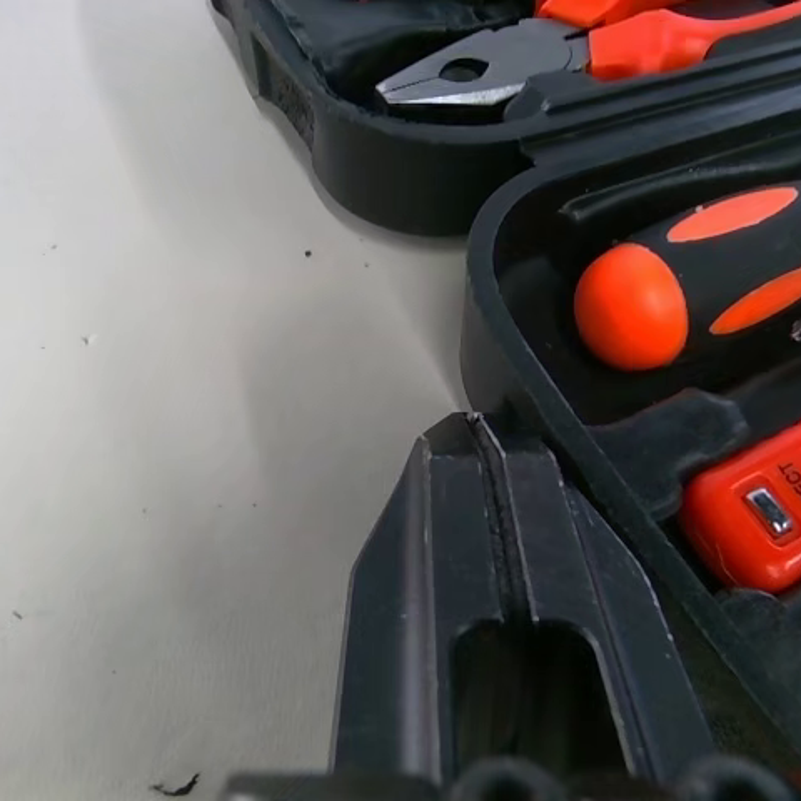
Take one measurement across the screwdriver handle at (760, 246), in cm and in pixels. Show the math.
True span: about 2.2 cm
Endpoints: (738, 196), (787, 307)
Span in pixels = sqrt((787 - 738)^2 + (307 - 196)^2) = 121 px
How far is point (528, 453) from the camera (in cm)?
8.5
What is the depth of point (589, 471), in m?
0.08
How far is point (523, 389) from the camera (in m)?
0.09
